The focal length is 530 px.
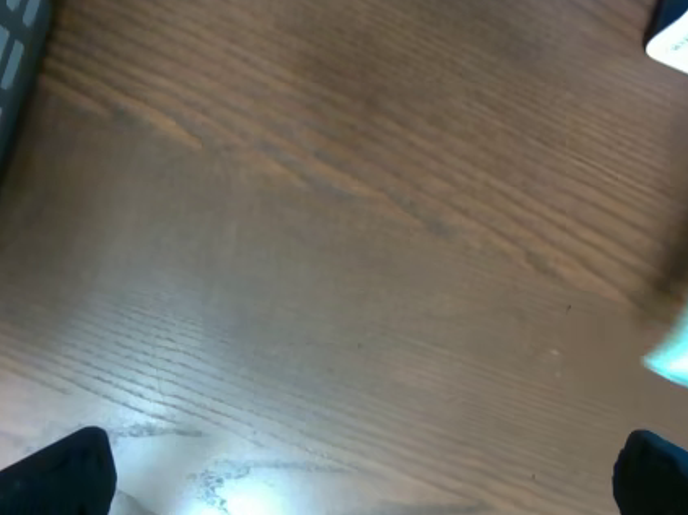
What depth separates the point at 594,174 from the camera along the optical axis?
1.309ft

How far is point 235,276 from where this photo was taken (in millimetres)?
361

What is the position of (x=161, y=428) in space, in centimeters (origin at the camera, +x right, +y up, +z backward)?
(-12.3, -11.6, -35.8)

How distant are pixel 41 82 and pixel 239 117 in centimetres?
12.3

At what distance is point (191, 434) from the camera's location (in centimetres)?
36.1

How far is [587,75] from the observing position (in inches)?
15.55

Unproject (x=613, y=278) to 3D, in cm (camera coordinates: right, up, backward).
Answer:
(21.1, -1.7, -40.5)

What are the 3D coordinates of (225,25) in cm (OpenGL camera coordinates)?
(-7.8, 15.3, -35.4)

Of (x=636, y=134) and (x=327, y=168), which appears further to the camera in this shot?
(x=636, y=134)

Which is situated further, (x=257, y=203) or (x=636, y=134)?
(x=636, y=134)

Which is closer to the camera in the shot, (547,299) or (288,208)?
(288,208)

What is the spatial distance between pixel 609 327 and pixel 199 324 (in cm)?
31.0

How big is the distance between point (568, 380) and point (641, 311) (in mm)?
82

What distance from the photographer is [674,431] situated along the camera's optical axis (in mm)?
419

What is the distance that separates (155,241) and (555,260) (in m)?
0.289

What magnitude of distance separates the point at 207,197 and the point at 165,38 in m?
0.106

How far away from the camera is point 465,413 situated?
391 mm

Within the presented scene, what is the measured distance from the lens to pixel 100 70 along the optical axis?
343mm

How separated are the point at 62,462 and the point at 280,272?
0.926 feet

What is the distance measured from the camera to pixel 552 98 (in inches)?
15.39

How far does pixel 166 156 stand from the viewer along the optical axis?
35.1 cm
